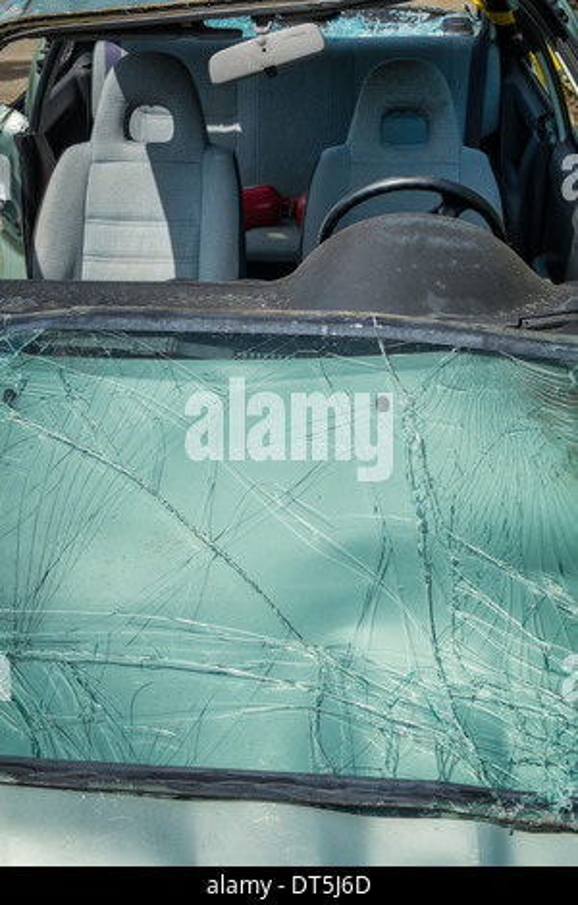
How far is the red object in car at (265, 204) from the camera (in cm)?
488.3
